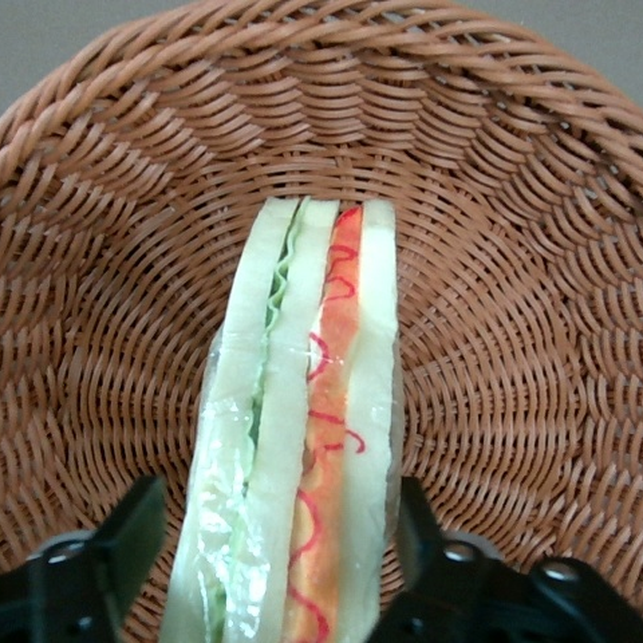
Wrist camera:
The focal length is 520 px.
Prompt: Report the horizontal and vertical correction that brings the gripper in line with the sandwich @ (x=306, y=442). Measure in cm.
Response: 0.8 centimeters right and 2.9 centimeters up.

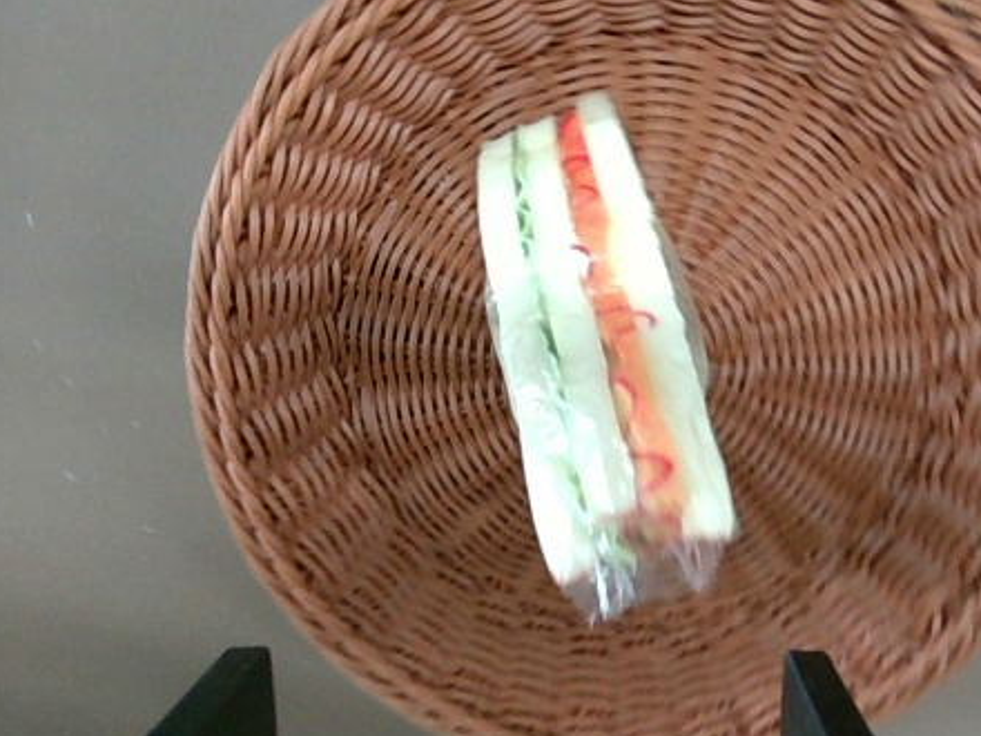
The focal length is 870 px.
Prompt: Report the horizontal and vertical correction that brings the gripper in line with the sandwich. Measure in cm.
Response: 1.2 centimeters right and 4.8 centimeters up.

